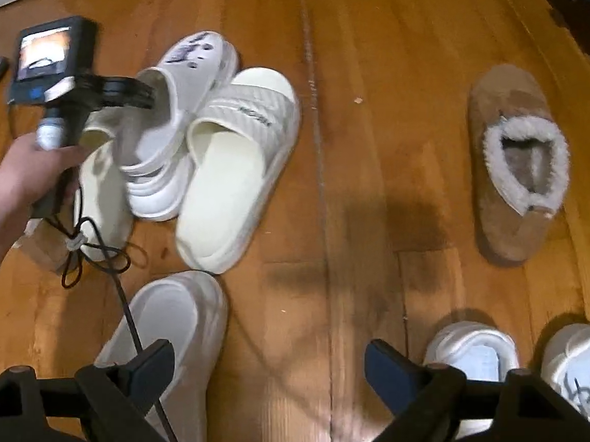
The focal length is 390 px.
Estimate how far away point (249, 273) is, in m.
0.41
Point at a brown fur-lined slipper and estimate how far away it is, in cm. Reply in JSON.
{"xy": [516, 161], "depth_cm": 29.6}
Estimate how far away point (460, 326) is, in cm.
29.6
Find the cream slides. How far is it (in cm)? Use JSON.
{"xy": [235, 166], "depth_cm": 42.0}
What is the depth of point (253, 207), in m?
0.40
